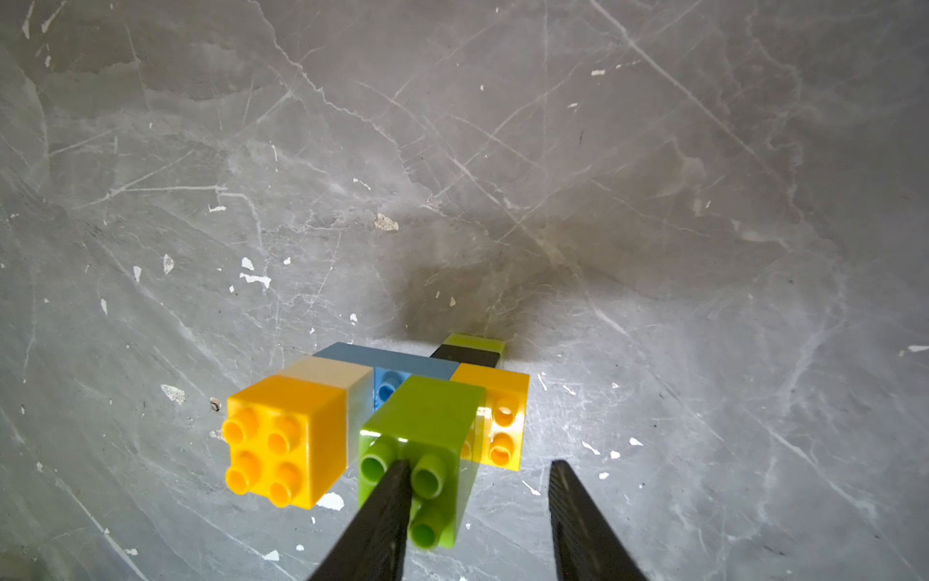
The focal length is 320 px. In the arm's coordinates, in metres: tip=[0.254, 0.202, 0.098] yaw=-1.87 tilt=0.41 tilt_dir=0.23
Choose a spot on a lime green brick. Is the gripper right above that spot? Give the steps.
Lime green brick: at (456, 340)
Going straight down, the gripper lands at: (482, 464)
Error right in the image ≈ -0.031 m
Error up in the image ≈ 0.015 m
Image right, in the arm's axes = (cos(yaw), sin(yaw)) = (cos(-1.87), sin(-1.87)) = (-0.295, -0.956)
Image up, in the arm's axes = (-sin(yaw), cos(yaw)) = (0.956, -0.295)
Move = error right × image right + error up × image up = -0.031 × (-0.295, -0.956) + 0.015 × (0.956, -0.295) = (0.023, 0.025) m
Goal = tip + move = (0.254, 0.202) + (0.023, 0.025) = (0.277, 0.227) m
Length of the move = √(0.023² + 0.025²) = 0.034 m
Lined up (within 0.02 m)? 0.034 ≥ 0.02, so no
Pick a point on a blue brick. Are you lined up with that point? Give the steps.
Blue brick: at (395, 366)
Going straight down, the gripper lands at: (482, 464)
Error right in the image ≈ -0.044 m
Error up in the image ≈ 0.016 m
Image right, in the arm's axes = (cos(yaw), sin(yaw)) = (cos(-1.87), sin(-1.87)) = (-0.295, -0.956)
Image up, in the arm's axes = (-sin(yaw), cos(yaw)) = (0.956, -0.295)
Move = error right × image right + error up × image up = -0.044 × (-0.295, -0.956) + 0.016 × (0.956, -0.295) = (0.028, 0.037) m
Goal = tip + move = (0.254, 0.202) + (0.028, 0.037) = (0.282, 0.239) m
Length of the move = √(0.028² + 0.037²) = 0.046 m
Lined up (within 0.02 m)? 0.046 ≥ 0.02, so no
